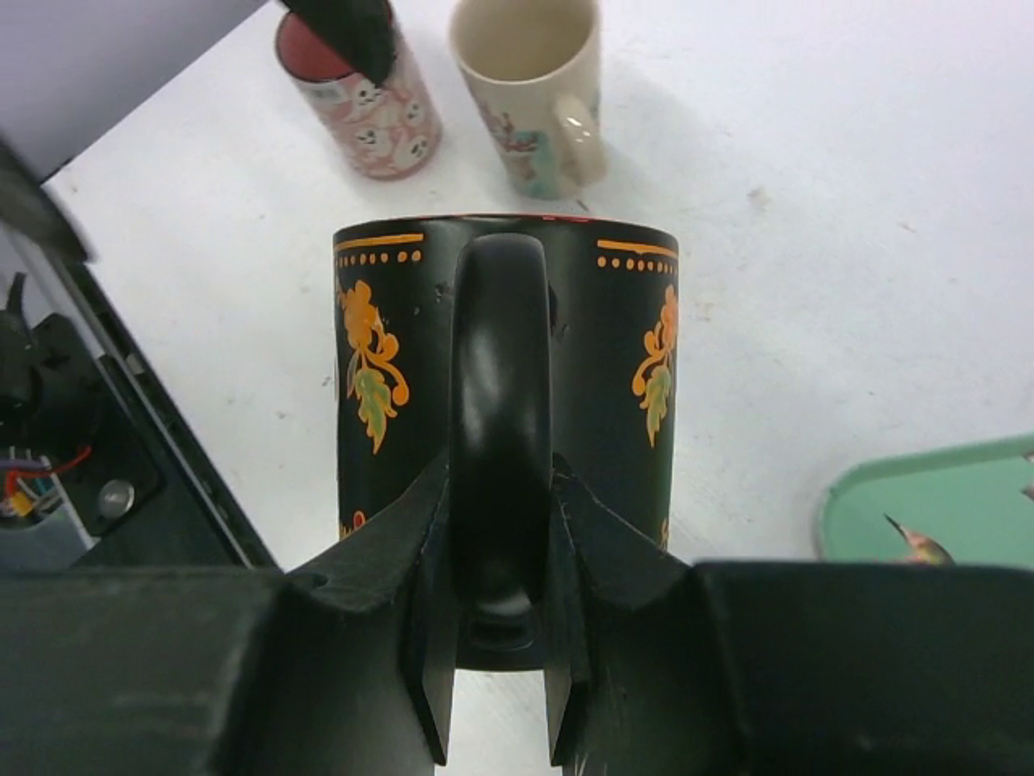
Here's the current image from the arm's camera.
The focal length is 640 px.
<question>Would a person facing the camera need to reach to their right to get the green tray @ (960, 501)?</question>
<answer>No.</answer>
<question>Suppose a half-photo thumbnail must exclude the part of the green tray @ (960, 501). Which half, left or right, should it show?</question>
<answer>Left.</answer>
